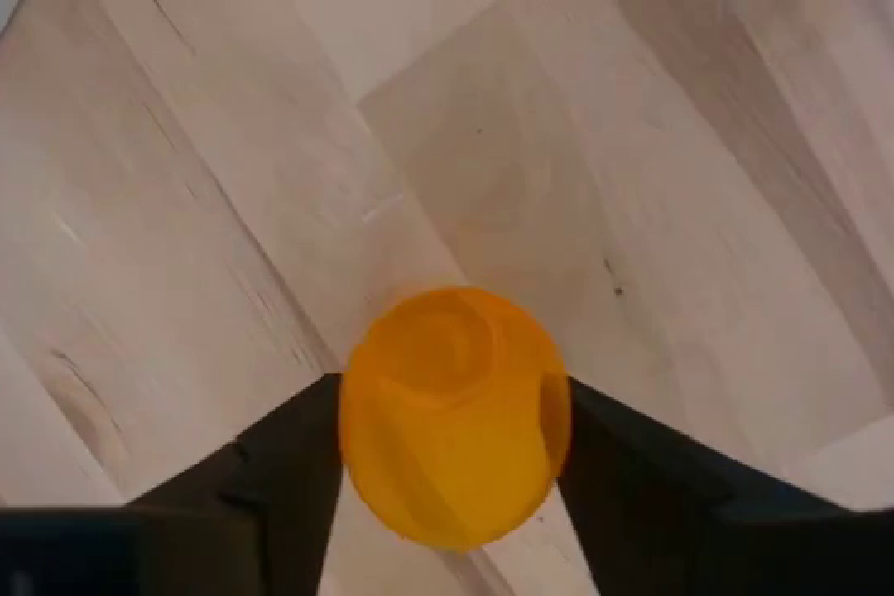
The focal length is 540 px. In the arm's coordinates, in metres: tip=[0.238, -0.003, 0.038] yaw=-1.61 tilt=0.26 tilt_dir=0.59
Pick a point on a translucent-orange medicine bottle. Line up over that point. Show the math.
Translucent-orange medicine bottle: at (454, 414)
Spot straight below the gripper: (449, 392)
Error right in the image: about 0.002 m
Error up in the image: about 0.002 m
Image right, in the arm's axes = (cos(yaw), sin(yaw)) = (cos(-1.61), sin(-1.61)) = (-0.039, -0.999)
Image up, in the arm's axes = (-sin(yaw), cos(yaw)) = (0.999, -0.039)
Move = error right * image right + error up * image up = 0.002 * (-0.039, -0.999) + 0.002 * (0.999, -0.039) = (0.002, -0.002) m
Target = tip + move = (0.238, -0.003) + (0.002, -0.002) = (0.240, -0.005) m
Distance to move = sqrt(0.002^2 + (-0.002)^2) = 0.003 m
Lined up before moving (within 0.02 m)? 0.003 < 0.02, so yes
